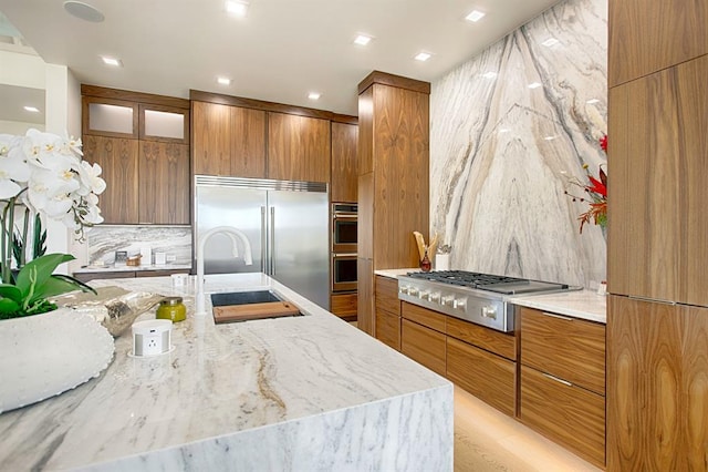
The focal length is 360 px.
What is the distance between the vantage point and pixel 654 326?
1491mm

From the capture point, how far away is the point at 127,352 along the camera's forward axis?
1022 millimetres

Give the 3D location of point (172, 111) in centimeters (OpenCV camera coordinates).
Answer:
(-219, -149, 432)

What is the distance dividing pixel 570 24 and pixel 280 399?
9.66 ft

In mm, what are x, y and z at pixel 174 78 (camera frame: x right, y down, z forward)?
(-1886, -1654, 3773)

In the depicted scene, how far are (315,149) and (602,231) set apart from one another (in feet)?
11.4

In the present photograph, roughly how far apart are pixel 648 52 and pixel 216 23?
9.12ft

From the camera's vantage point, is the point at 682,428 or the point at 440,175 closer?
the point at 682,428

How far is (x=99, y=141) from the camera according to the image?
398 cm

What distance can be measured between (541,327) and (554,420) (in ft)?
1.59

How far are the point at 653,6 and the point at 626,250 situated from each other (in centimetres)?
103

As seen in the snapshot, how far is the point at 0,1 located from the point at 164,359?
3.18 m

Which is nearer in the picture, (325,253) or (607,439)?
(607,439)

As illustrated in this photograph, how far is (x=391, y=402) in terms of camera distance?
72 centimetres

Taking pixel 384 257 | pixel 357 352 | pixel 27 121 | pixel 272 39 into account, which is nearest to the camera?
pixel 357 352

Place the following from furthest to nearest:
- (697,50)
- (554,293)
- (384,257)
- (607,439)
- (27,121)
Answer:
(27,121)
(384,257)
(554,293)
(607,439)
(697,50)

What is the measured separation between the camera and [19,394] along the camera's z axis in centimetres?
65

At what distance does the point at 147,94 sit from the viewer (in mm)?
4184

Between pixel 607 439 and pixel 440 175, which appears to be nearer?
pixel 607 439

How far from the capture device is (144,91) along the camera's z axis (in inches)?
162

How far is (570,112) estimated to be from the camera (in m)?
2.44

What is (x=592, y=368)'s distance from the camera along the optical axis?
1.73 m

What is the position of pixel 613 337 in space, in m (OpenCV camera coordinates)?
(1.17, 0.46, 1.63)
